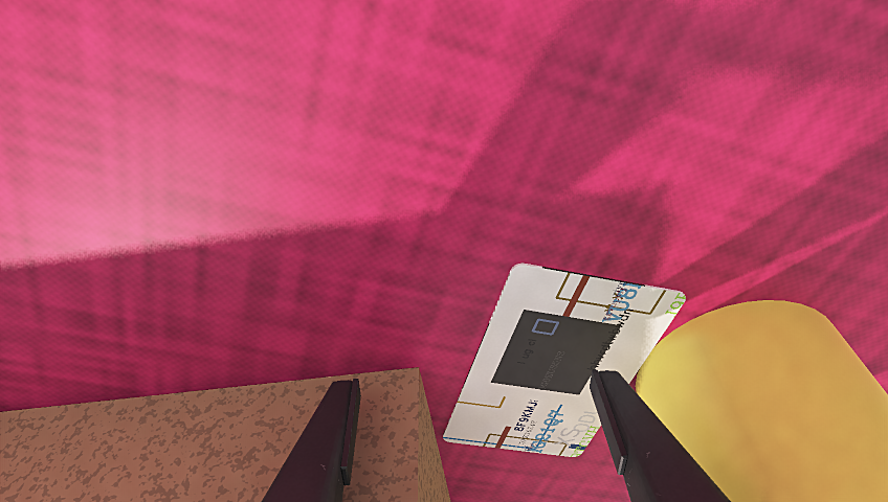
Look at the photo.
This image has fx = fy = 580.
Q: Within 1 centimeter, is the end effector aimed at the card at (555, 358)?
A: No
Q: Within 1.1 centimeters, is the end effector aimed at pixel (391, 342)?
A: No
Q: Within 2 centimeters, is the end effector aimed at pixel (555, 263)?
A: No
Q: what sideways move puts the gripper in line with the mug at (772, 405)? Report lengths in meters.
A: 0.073 meters right
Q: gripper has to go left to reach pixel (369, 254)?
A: Yes
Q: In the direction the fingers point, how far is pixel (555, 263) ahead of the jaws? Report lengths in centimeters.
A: ~1.2 centimeters
